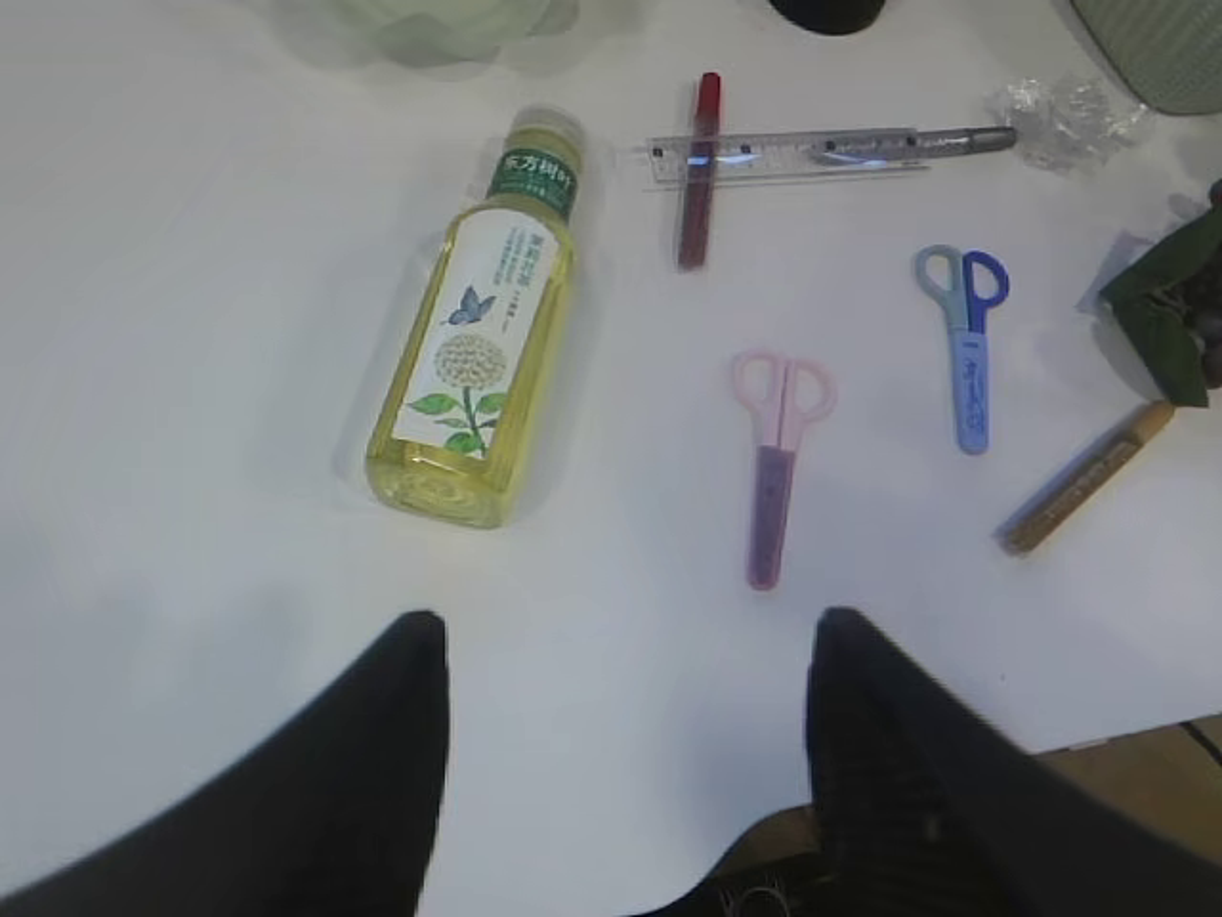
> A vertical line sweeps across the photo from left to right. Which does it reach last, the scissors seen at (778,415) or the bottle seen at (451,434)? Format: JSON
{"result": "the scissors"}
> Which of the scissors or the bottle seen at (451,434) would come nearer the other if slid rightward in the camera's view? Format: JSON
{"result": "the bottle"}
